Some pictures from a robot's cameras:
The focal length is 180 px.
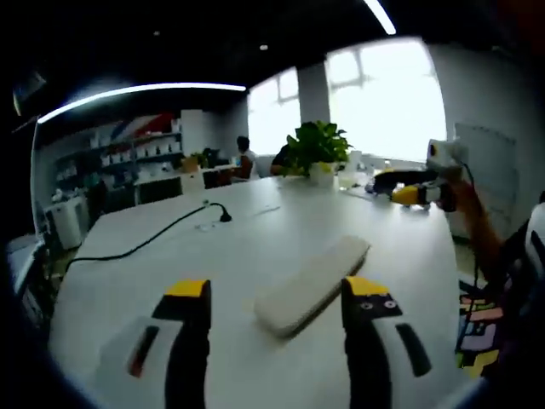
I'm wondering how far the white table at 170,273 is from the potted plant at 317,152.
Roughly 888 mm in a straight line.
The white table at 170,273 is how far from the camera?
Depth: 267 mm.
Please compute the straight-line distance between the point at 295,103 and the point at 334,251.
About 3211 mm, straight-line.
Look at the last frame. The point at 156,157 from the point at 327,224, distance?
They're about 4709 mm apart.
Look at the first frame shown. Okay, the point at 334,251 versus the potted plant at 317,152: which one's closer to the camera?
The point at 334,251 is closer to the camera.
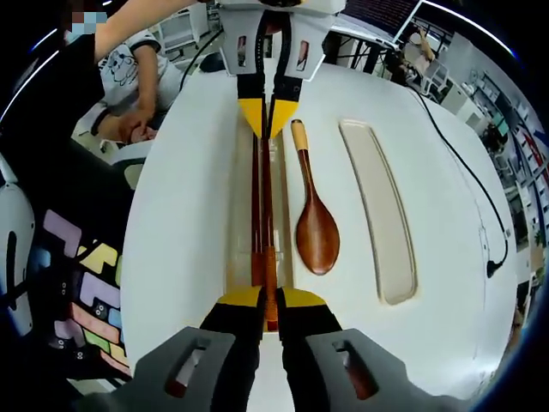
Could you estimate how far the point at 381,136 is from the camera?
About 223 mm from the camera.
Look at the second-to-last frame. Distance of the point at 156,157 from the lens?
The point at 156,157 sits about 3666 mm away.
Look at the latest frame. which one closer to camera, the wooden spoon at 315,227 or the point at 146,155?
The closer one is the wooden spoon at 315,227.
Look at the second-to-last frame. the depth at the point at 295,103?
It's 2884 mm away.
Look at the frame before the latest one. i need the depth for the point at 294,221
Roughly 494 mm from the viewpoint.
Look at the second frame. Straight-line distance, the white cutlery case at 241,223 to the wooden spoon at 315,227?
Approximately 65 mm.
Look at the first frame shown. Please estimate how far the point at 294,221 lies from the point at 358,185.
I'd say 634 mm.
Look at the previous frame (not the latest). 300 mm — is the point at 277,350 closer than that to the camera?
Yes
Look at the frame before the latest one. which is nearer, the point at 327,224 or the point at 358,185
the point at 327,224
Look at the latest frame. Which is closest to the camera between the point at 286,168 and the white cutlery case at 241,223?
The white cutlery case at 241,223.
